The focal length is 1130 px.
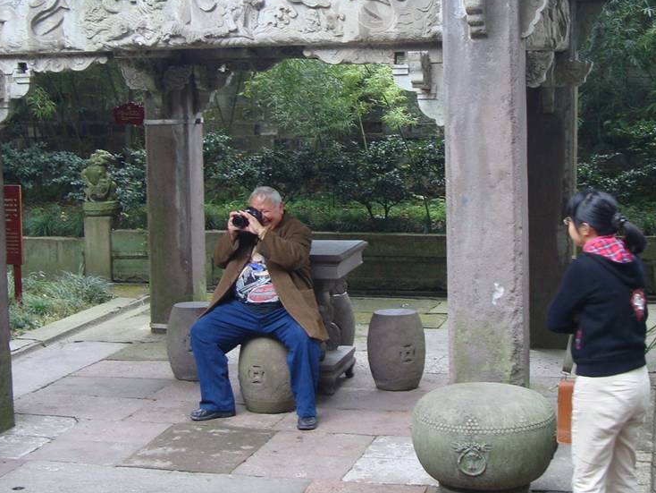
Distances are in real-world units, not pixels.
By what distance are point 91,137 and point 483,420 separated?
14584mm

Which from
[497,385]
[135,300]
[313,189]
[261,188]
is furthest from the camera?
[313,189]

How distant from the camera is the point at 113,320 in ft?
35.4

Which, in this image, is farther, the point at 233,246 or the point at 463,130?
the point at 233,246

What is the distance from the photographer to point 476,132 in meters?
5.81

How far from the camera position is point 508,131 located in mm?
5763

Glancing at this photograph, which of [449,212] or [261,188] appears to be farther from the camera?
[261,188]

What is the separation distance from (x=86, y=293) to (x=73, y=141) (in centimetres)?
744

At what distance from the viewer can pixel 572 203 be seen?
473 centimetres

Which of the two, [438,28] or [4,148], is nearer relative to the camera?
[438,28]

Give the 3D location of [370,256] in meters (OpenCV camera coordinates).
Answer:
(0.48, 0.11, 12.84)

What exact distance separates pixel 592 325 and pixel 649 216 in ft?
28.1

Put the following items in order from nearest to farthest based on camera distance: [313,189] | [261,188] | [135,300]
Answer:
[261,188]
[135,300]
[313,189]

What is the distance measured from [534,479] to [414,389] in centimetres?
266

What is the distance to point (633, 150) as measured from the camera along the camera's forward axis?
13935 millimetres

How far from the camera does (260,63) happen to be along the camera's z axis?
933 cm

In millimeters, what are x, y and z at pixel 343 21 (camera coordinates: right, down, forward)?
(83, -1198, 5958)

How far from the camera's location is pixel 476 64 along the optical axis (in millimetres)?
5774

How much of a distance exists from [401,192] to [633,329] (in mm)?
8887

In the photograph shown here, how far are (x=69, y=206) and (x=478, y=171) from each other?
11.3 metres

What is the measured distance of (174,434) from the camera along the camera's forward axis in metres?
6.97

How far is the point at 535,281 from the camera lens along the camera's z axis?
8606 millimetres

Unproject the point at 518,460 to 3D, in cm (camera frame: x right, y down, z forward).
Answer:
(85, 95, 515)
